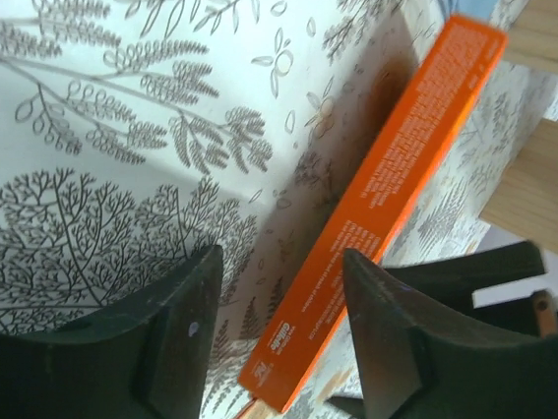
[INFO] spatial distance the spot at (551,18) to the spot at (267,66) (centimeters): 26.9
[INFO] dist the spot at (490,263) to the spot at (411,105) (centimeters): 13.3
[INFO] the spot at (411,23) depth (centimeters): 18.0
[INFO] the spot at (551,18)-the spot at (252,346) closer to camera: spot at (252,346)
[INFO] range to the spot at (490,263) (centimeters): 23.7
[INFO] the spot at (252,346) → the spot at (252,220) length (centimeters): 9.4
[INFO] sensor-to-spot at (411,105) distance (centimeters): 16.0
